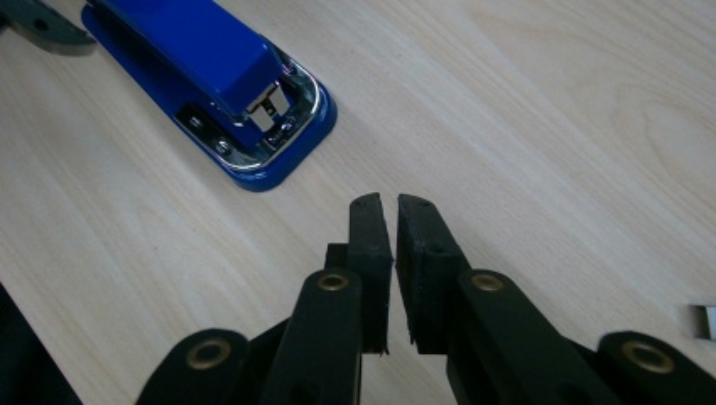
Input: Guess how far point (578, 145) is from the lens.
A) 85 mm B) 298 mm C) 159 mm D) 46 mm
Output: C
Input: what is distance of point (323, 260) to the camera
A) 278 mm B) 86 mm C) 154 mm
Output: C
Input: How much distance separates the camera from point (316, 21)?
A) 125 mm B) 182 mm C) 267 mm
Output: B
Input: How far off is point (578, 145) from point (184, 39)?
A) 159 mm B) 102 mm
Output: A
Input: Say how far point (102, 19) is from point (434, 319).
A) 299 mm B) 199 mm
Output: B
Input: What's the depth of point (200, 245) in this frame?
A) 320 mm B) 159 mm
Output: B
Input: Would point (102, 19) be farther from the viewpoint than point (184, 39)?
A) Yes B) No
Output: A
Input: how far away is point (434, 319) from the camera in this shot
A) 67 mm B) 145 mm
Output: A
